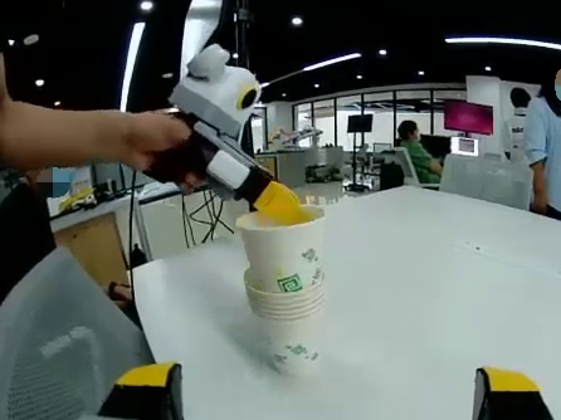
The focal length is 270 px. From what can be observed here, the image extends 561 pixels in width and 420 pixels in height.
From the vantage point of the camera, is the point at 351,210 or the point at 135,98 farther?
the point at 135,98

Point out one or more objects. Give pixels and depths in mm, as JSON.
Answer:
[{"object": "top cup", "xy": [284, 245], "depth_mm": 184}]

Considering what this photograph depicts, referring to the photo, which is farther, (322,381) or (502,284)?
(502,284)

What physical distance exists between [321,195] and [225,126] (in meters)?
4.199

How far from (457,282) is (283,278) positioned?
331 mm

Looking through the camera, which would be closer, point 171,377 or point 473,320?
point 171,377

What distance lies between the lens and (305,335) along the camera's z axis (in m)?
0.210

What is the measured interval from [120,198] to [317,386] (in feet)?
6.315

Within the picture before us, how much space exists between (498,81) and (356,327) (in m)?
5.020

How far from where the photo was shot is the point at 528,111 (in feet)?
2.754

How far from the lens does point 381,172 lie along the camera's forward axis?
3.847 m

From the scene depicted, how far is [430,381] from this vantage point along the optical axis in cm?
18.7

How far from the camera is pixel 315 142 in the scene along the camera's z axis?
539.7cm

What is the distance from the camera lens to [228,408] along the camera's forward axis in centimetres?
19.5

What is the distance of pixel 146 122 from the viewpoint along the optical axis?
0.227 metres

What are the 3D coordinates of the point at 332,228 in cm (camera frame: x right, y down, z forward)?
(13.1, 4.6, 65.3)

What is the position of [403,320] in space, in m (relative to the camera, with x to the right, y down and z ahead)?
(0.154, 0.140, 0.289)

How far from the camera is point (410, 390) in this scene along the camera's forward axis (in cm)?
18.4
